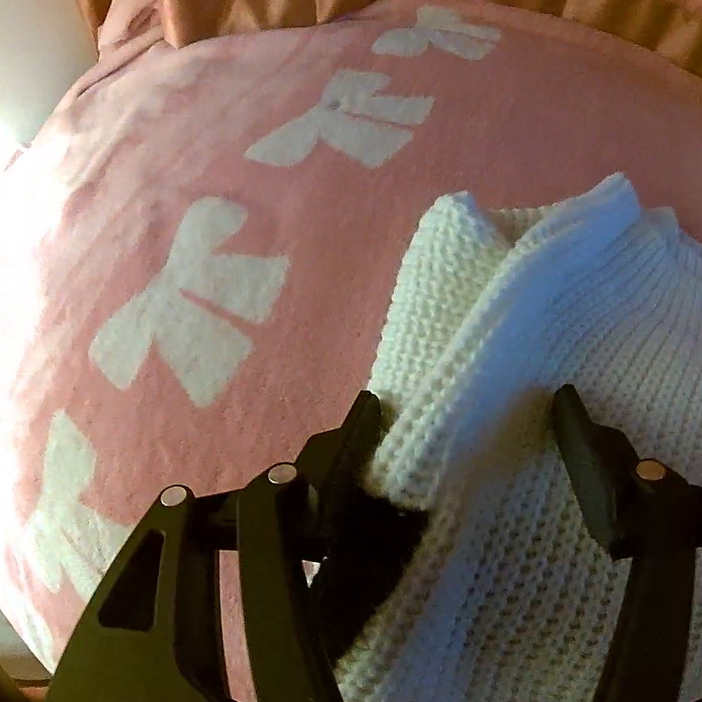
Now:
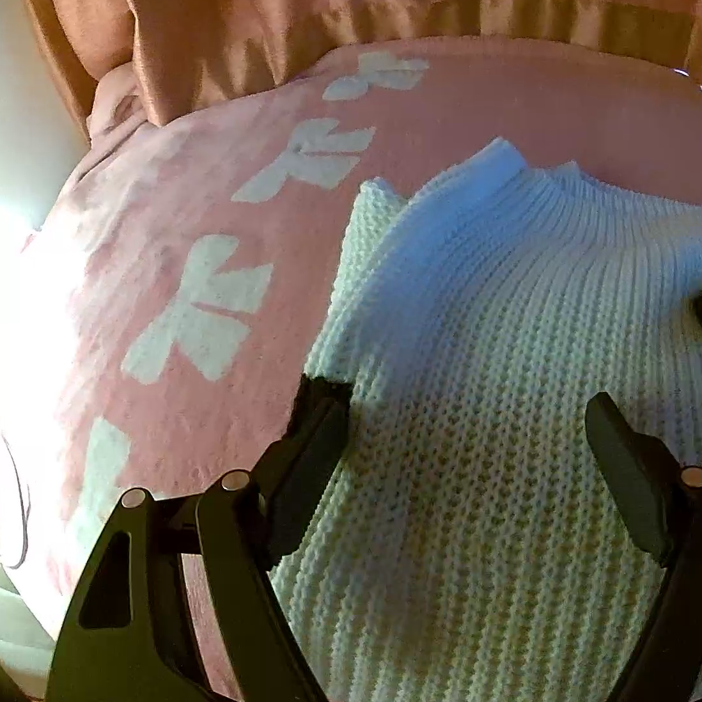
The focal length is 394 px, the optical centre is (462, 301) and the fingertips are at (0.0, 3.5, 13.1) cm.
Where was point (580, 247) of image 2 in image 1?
[679, 333]
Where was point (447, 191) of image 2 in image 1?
[564, 242]
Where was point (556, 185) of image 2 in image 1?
[666, 249]
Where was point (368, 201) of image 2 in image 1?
[450, 228]
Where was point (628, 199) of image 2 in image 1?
out of view
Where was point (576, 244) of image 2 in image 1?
[676, 329]
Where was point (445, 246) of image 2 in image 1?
[548, 311]
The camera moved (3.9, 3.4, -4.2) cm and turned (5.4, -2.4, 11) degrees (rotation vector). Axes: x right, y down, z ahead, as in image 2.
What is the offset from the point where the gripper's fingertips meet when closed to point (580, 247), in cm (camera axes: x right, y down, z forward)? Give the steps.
In image 1: (679, 333)
Lens distortion: too large to triangulate
Estimated depth ≈ 16.9 cm
Right of the camera ≈ 5.3 cm
Down from the camera ≈ -2.4 cm
From the fingertips = (right, down, depth) - fingertips = (5.3, -2.4, 16.9) - (0.0, 3.5, 13.1) = (5.3, -5.9, 3.8) cm
Is that point where the fingertips would close? no
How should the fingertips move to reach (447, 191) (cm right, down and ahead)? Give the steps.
In image 1: (564, 242)
Lens distortion: small
Without the rotation = (564, 242) rotated by (-5.4, 2.4, -11) degrees = (571, 259)
Parallax in x = 571 - 447 = 124 px
Pixels from centre = 571 - 462 = 109 px
Depth = (focal length * move right - pixels from centre * move ahead) / parallax = (394 * 3.9 - 109 * (-4.2)) / 124 = (1536.6 - (-457.8)) / 124 = 1994.4 / 124 = 16.1 cm
Right of the camera = (x - centre x) * depth / focal length = (447 - 462) * 16.1 / 394 = -0.6 cm
Down from the camera = (y - centre y) * depth / focal length = (191 - 301) * 16.1 / 394 = -4.5 cm
From the fingertips = (right, down, depth) - fingertips = (-0.6, -4.5, 16.1) - (0.0, 3.5, 13.1) = (-0.6, -8.0, 3.0) cm
Is that point where the fingertips would close? no
